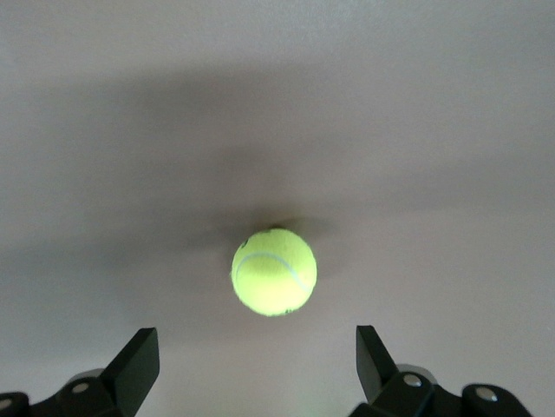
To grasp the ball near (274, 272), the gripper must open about 69 mm.
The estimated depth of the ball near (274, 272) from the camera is 252 mm.
